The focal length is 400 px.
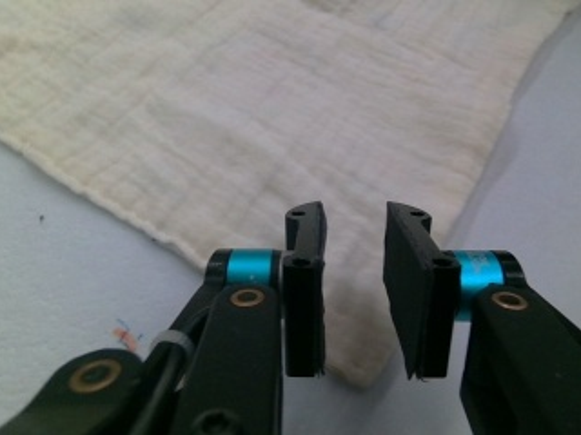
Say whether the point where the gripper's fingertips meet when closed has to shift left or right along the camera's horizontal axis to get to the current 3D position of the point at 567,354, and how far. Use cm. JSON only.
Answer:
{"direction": "right", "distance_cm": 2.3}

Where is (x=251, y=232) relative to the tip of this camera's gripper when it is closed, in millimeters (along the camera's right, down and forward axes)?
(-32, -1, 44)

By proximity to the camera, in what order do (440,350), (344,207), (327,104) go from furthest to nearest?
(327,104) > (344,207) > (440,350)

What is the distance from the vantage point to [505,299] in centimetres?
6.9

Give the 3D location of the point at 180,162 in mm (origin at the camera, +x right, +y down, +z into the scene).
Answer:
(-46, -23, 170)

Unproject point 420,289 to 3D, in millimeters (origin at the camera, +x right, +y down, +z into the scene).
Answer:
(25, 14, 75)

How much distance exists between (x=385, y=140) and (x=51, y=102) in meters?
0.153

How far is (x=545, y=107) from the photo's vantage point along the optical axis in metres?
0.187

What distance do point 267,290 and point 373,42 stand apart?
7.03 inches

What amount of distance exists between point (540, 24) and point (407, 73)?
0.096 metres

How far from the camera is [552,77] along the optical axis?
197 millimetres

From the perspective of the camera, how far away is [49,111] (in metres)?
0.183

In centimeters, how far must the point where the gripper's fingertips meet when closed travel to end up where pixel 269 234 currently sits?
5.1

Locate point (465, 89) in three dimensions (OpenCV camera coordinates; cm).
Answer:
(8.8, -6.4, 19.2)

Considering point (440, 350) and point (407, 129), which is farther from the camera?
point (407, 129)

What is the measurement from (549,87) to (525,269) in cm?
10.7

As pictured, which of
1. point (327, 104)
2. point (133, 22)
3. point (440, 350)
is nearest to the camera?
point (440, 350)

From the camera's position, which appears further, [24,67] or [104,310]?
[24,67]

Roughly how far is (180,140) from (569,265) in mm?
168

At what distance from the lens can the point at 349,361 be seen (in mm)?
136

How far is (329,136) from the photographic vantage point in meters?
0.178

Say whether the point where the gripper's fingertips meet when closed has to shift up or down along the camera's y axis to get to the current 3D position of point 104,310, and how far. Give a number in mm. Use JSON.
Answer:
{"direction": "down", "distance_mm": 25}

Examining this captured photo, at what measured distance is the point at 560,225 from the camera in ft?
0.508

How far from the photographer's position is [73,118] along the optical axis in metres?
0.181

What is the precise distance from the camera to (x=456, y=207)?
15.7 cm

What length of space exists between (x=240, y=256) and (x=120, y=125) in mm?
122

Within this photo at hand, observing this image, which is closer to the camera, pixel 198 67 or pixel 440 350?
pixel 440 350
